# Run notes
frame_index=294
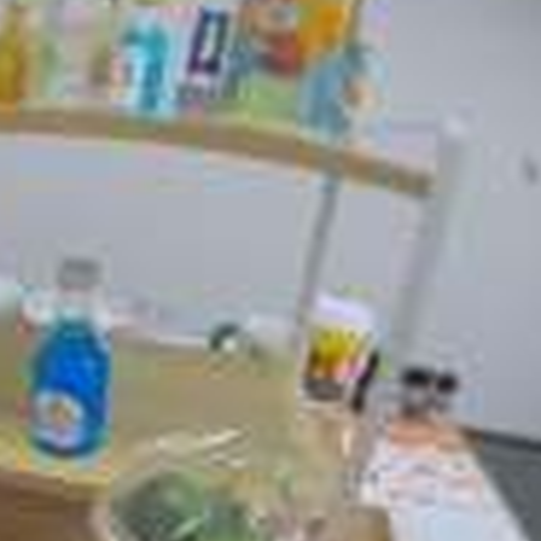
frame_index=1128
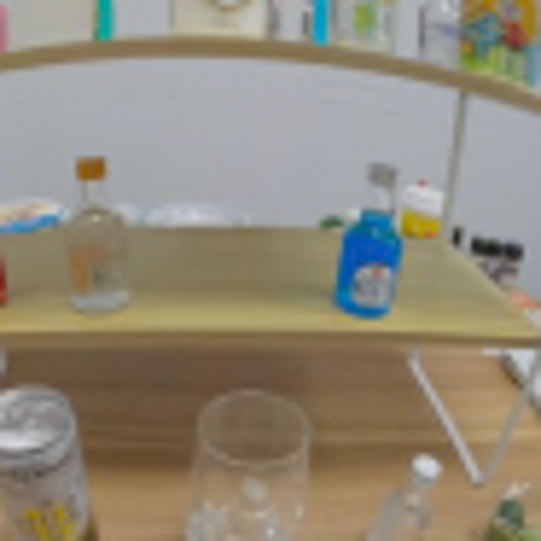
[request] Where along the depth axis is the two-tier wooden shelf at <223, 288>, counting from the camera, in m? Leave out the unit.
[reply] 0.36
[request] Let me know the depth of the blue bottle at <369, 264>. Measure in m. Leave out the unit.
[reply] 0.32
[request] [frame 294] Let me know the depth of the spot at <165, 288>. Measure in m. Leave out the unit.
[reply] 2.09
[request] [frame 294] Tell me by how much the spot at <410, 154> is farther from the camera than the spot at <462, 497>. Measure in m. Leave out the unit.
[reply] 1.50
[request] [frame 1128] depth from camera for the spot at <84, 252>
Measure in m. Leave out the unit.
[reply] 0.29
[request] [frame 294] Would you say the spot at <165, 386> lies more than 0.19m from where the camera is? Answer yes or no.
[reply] yes
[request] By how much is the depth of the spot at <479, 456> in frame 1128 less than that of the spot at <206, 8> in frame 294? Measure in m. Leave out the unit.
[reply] 1.32
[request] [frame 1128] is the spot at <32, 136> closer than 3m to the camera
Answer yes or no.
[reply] yes
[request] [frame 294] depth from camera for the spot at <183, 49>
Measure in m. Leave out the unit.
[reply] 1.87
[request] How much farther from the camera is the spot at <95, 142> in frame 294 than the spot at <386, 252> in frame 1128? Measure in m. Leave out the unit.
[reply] 1.61
